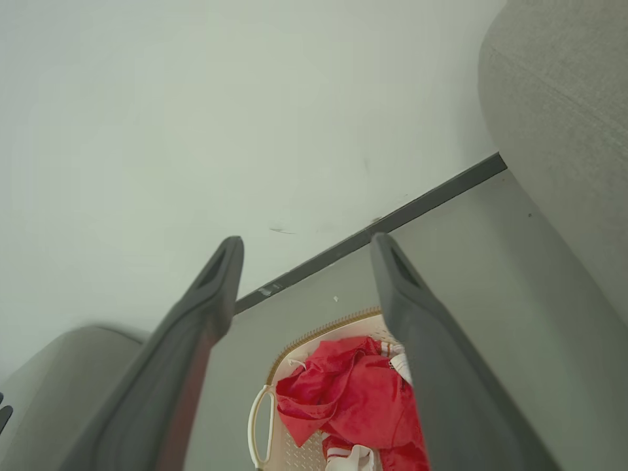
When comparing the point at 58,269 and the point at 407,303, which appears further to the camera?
the point at 58,269

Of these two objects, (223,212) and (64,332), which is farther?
(64,332)

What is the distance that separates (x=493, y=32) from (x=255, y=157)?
39.4cm

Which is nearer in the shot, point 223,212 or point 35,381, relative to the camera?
point 223,212

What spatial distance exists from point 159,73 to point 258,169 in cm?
22.6

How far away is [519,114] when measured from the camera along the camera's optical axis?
29.6 centimetres

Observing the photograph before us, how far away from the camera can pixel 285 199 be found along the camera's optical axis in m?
0.664

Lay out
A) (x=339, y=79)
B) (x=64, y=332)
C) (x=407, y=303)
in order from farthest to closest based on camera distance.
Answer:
(x=64, y=332) > (x=339, y=79) > (x=407, y=303)

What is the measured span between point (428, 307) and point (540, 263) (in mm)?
518

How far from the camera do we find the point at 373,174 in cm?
62.5

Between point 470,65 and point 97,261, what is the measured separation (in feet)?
2.986

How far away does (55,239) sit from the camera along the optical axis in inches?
29.10

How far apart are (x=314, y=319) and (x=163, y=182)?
0.440 meters

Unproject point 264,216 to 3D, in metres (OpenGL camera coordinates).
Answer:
(-0.106, 0.041, -0.696)

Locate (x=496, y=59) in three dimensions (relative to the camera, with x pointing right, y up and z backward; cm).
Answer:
(17.6, 17.0, -31.7)

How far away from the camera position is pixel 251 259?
2.611 feet

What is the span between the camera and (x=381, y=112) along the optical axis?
53.6 cm

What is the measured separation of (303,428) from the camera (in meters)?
0.457

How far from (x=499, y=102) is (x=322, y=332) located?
374mm

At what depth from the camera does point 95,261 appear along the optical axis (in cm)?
79.8

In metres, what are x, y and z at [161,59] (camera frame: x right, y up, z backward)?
(-0.226, 0.263, -0.461)

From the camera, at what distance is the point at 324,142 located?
1.881 feet

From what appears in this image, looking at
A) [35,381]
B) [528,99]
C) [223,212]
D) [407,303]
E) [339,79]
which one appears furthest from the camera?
[35,381]
